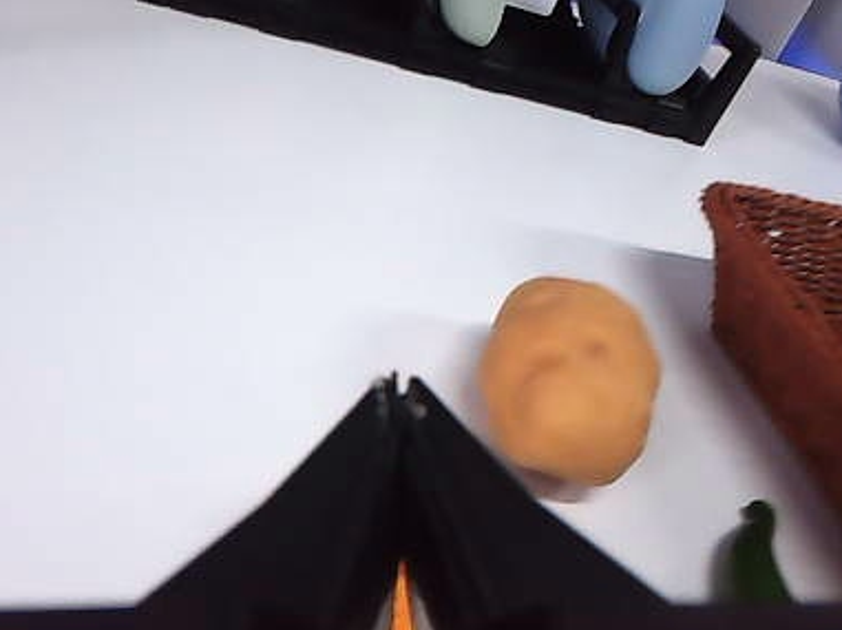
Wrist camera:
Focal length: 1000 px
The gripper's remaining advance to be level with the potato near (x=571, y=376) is 7 in.
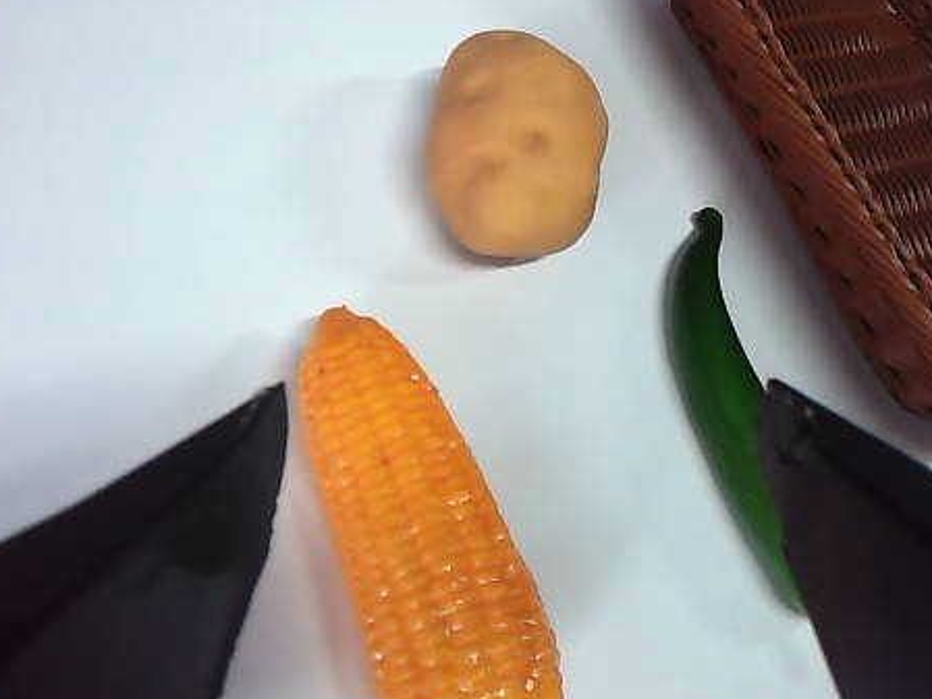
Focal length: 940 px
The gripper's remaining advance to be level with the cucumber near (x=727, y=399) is 7 in.
